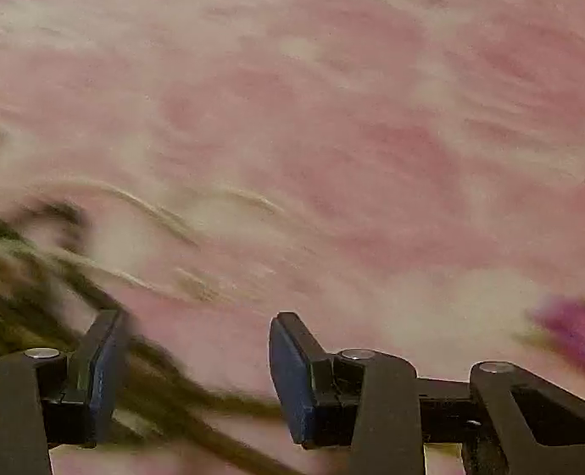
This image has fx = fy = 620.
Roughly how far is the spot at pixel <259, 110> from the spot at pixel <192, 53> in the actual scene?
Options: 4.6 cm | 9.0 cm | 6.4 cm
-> 9.0 cm
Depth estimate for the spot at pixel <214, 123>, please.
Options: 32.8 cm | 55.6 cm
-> 32.8 cm
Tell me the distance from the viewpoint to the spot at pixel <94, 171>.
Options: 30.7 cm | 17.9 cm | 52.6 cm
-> 30.7 cm
